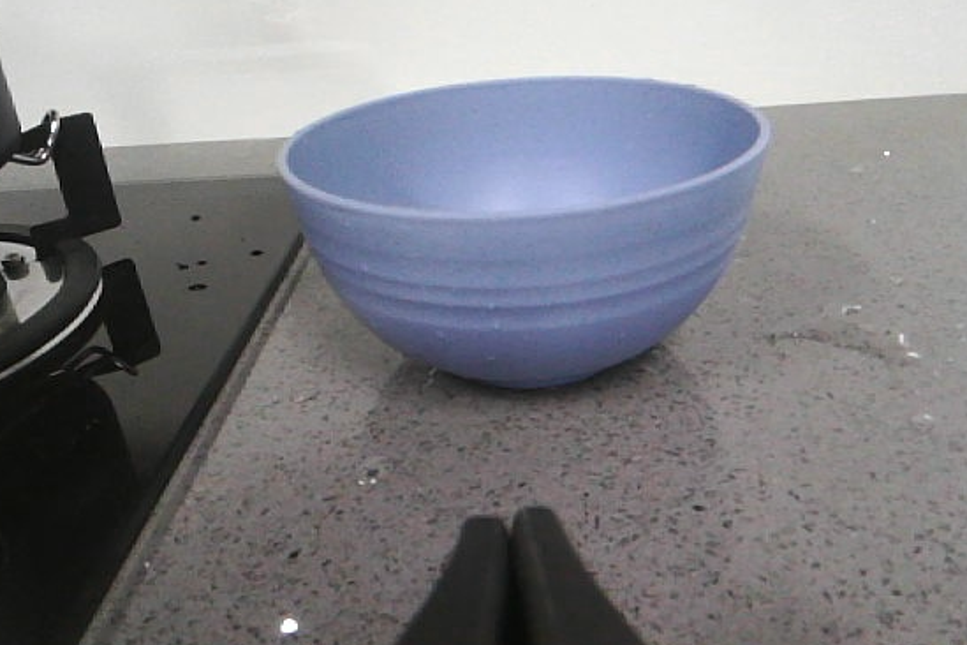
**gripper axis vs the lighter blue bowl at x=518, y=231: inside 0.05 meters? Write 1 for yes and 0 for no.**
1

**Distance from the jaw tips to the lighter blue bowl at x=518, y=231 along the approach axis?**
That'd be 10.5 centimeters.

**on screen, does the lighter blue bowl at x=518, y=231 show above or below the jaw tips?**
The lighter blue bowl at x=518, y=231 appears above the jaw tips in the photo.

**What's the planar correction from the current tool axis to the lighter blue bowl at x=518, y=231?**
Shift 0.2 centimeters to the right and 2.3 centimeters up.

